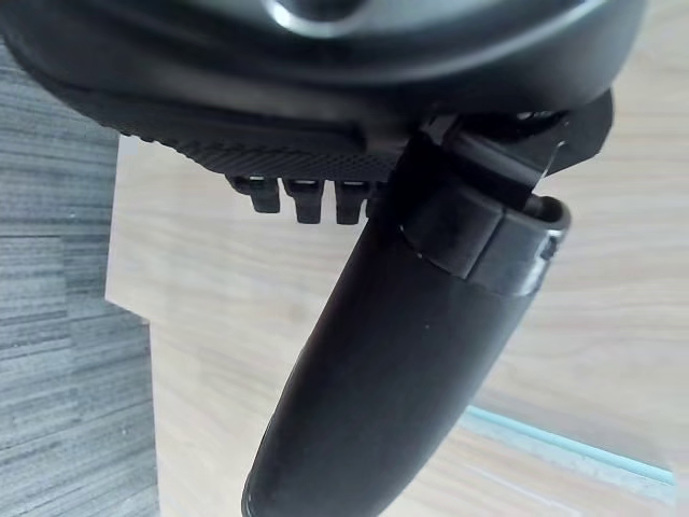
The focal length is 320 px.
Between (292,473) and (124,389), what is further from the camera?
(124,389)

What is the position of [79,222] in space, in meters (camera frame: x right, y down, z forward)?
(-0.461, -0.088, 0.533)

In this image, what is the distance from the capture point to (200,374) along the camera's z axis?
44.0 centimetres

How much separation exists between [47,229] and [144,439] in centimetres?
43.3

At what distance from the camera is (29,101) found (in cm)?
46.9

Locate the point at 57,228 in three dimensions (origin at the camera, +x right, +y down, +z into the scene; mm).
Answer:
(-478, -75, 512)

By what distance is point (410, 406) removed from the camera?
0.206ft

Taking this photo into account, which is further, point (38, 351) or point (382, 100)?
point (38, 351)

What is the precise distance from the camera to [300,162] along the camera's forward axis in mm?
73

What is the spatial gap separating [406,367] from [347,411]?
0.052ft

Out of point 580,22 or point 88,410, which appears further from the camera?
point 88,410

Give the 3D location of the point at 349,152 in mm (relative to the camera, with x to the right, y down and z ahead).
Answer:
(-2, -24, 61)

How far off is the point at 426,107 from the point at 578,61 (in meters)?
0.020

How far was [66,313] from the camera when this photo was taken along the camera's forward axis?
1.746ft

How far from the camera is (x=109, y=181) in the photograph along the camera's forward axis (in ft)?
1.834

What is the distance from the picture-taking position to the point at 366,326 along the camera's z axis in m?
0.062

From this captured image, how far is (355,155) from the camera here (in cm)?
6.4

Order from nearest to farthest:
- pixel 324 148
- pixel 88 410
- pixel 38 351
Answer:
pixel 324 148 → pixel 38 351 → pixel 88 410

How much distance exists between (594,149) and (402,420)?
6.5cm

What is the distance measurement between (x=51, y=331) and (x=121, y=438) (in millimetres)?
246

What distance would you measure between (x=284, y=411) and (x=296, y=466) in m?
0.012

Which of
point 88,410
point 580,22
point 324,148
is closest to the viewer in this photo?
point 580,22

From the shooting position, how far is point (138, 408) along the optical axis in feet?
2.086
